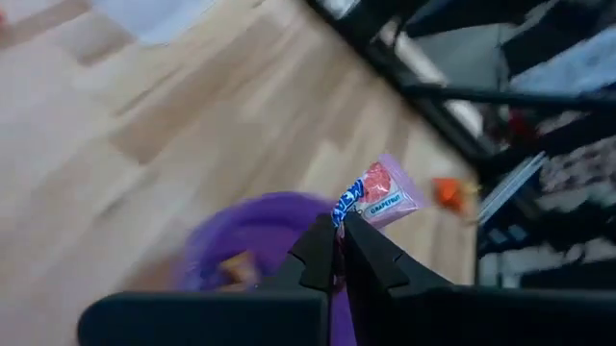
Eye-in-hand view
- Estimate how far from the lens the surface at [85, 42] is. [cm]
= 27.7
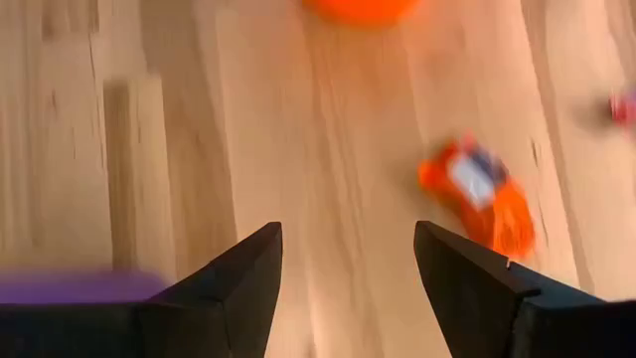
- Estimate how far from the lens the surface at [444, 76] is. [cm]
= 22.9
